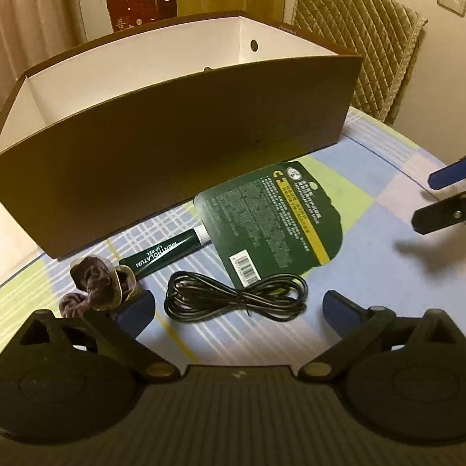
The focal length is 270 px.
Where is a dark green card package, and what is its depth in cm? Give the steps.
Position in the image: (274, 227)
Edge pixels: (251, 172), (295, 274)
Size in the image = √((295 - 251)² + (274 - 172)²) = 111 px
True size ≈ 8.6 cm
Depth = focal length × true size / size in the image = 270 × 8.6 / 111 = 20.9 cm
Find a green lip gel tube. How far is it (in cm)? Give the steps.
Position in the image: (161, 252)
Edge pixels: (160, 242), (170, 264)
Size in the image = √((170 - 160)² + (264 - 242)²) = 24 px
True size ≈ 1.8 cm
Depth = focal length × true size / size in the image = 270 × 1.8 / 24 = 20.2 cm
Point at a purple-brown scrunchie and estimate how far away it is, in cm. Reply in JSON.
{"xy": [95, 285], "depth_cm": 15.3}
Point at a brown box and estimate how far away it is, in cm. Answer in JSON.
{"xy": [172, 143], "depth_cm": 18.1}
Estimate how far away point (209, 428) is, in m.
0.041
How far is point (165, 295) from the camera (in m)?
0.184
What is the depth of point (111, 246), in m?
0.211
